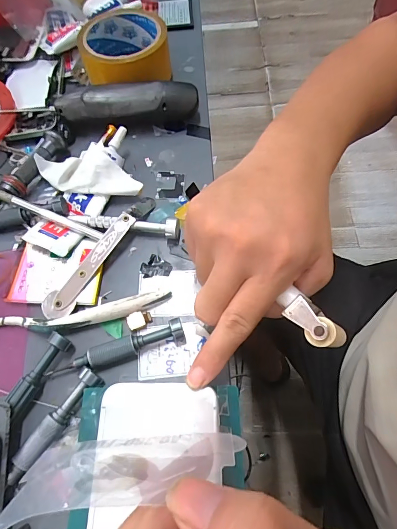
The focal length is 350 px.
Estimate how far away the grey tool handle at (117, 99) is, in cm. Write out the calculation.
Edges: (53, 104), (197, 100)
Physical span parallel to the image plane ≈ 15.0 cm
Apparent span = √((197 - 53)² + (104 - 100)²) = 144 px
Depth = focal length × physical span / apparent span = 350 × 15.0 / 144 = 36.5 cm
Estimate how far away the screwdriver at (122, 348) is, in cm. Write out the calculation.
Edges: (45, 376), (183, 329)
Physical span parallel to the image plane ≈ 10.9 cm
Apparent span = √((183 - 45)² + (376 - 329)²) = 146 px
Depth = focal length × physical span / apparent span = 350 × 10.9 / 146 = 26.1 cm
